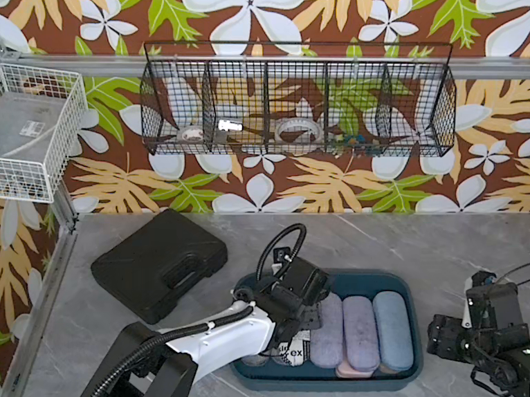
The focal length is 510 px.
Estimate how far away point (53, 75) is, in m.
0.927
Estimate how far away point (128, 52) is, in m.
0.939
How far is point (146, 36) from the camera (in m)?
0.917
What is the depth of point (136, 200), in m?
1.237
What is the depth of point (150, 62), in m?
0.921
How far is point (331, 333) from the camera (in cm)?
93.9
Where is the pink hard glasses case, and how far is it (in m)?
(345, 370), 0.935 m
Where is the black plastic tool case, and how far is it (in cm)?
(158, 261), 107.0 cm
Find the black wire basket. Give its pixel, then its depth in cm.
(209, 97), 97.8 cm
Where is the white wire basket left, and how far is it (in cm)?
(8, 131), 86.4 cm
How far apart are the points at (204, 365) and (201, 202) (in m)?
0.744
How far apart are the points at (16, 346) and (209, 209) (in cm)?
52.7
